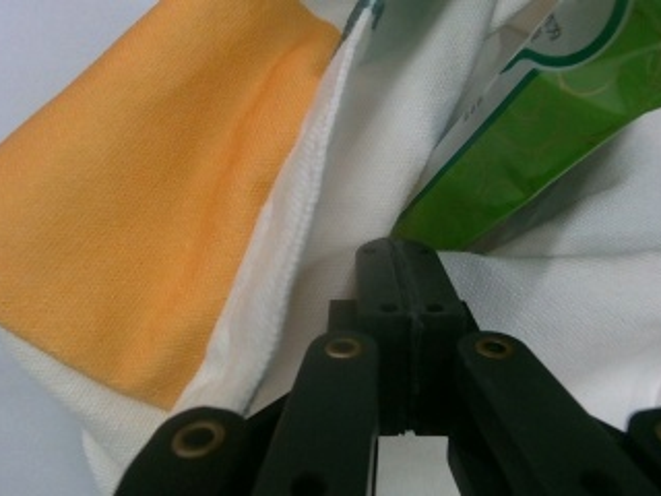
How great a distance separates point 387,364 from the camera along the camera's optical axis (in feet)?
0.259

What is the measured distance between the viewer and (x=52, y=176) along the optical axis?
4.20 inches

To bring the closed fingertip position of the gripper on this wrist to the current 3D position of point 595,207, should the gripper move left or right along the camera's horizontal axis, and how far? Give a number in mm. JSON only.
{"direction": "right", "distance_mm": 60}

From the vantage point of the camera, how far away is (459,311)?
78 mm

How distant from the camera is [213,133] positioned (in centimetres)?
12.2

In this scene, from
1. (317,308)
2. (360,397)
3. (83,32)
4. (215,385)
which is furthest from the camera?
(83,32)

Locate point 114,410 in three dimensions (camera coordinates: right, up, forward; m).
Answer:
(-0.045, -0.034, 0.095)

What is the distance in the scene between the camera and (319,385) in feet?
0.212

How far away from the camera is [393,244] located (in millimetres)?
106

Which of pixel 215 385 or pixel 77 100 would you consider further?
pixel 77 100

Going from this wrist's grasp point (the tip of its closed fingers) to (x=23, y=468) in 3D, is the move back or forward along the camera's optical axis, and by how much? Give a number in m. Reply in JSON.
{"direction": "forward", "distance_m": 0.025}

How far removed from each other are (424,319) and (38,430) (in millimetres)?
133

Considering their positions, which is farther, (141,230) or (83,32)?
(83,32)

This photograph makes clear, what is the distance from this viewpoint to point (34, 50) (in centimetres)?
18.8

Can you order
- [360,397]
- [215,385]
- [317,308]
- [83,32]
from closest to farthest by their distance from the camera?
[360,397] → [215,385] → [317,308] → [83,32]

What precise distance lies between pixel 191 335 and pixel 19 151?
59mm

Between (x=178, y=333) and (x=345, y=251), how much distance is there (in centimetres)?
4.8

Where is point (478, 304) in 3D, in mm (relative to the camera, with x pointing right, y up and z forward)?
(33, -13, 97)

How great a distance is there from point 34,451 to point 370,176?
13.2cm

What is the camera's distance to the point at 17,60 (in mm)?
186

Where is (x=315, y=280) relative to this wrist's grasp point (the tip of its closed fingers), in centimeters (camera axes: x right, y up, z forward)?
(-1.8, 0.0, -0.8)

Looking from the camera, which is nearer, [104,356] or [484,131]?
[484,131]

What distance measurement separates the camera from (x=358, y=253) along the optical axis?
0.101 metres

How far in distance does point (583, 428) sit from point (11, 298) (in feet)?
0.381

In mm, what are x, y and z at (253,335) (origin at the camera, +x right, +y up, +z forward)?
(-14, -16, 83)

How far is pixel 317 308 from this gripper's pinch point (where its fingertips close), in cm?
2.0
